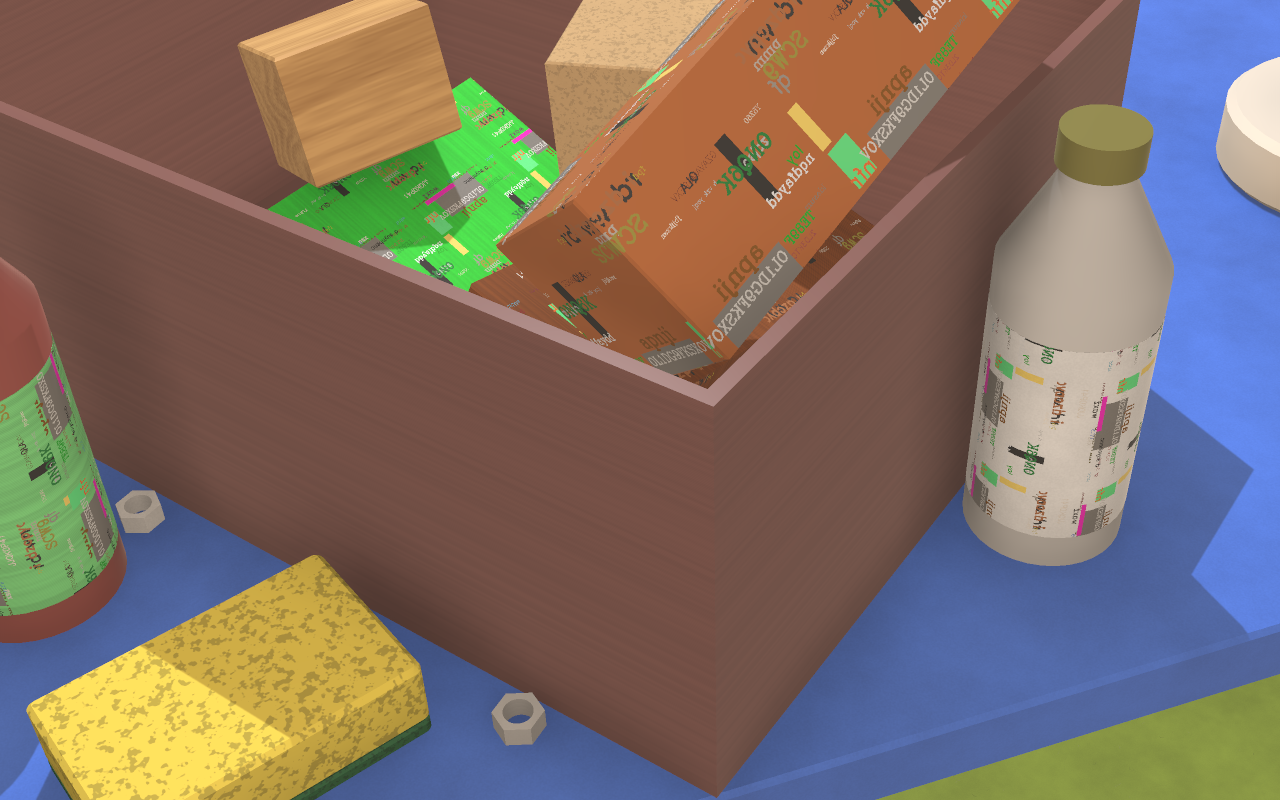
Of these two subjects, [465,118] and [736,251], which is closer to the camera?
[736,251]

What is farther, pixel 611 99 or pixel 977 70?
pixel 977 70

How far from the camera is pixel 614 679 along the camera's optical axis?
53.0 centimetres

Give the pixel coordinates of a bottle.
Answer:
[1069,348]

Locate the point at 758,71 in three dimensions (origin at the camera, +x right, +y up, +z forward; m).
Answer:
(0.036, 0.099, 0.484)

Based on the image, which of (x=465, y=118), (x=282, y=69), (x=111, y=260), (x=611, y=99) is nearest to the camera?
(x=111, y=260)

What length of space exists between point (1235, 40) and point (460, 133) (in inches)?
18.44

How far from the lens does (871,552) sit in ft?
1.899

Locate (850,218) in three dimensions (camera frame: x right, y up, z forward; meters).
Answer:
(0.087, 0.075, 0.662)

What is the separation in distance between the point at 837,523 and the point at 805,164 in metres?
0.125

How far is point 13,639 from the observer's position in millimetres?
597

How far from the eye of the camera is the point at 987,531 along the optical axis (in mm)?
615

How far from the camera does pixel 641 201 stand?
1.518 ft

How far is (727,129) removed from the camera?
0.477 m

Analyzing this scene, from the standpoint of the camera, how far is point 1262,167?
2.560 ft

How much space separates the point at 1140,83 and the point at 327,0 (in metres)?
0.444

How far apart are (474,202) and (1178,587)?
0.345 m

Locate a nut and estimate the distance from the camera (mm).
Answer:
[142,518], 636 mm

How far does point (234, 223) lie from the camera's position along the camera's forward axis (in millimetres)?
513
